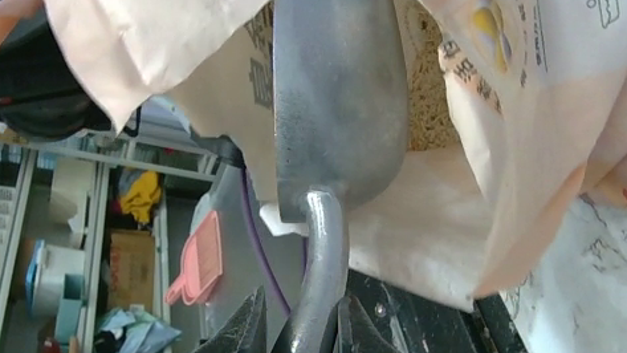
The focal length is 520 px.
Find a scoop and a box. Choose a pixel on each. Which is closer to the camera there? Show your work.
Scoop: at (341, 78), depth ≈ 14.9 cm
Box: at (131, 248), depth ≈ 246.5 cm
Compare the depths: 14.9 < 246.5
Closer to the camera: scoop
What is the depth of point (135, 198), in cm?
261.7
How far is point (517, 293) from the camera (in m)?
0.31
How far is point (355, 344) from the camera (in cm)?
10.4
